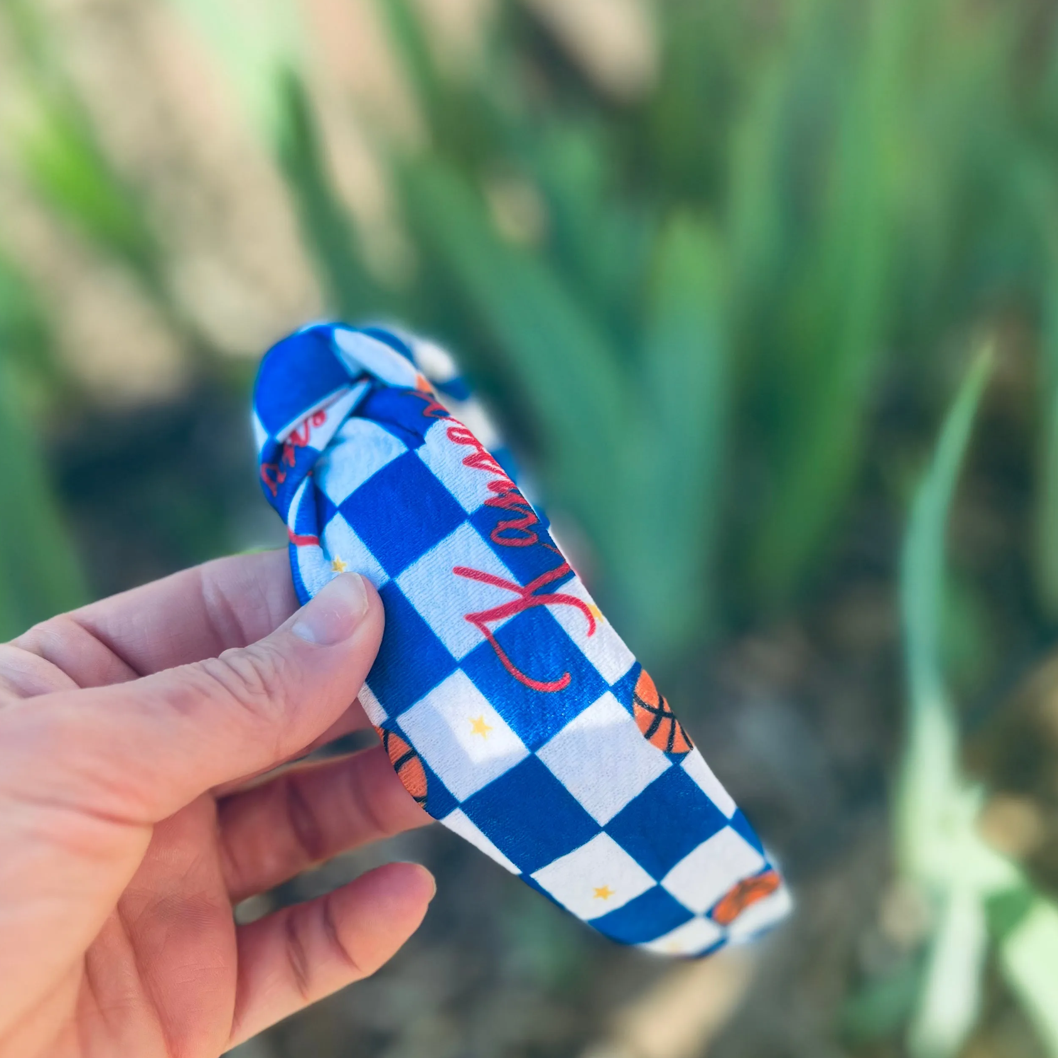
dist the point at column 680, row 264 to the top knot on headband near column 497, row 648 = 11 cm
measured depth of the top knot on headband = 22 cm
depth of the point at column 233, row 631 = 26 cm
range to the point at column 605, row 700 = 22 cm
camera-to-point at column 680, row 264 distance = 27 cm
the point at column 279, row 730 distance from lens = 22 cm
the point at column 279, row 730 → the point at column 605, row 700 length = 6 cm
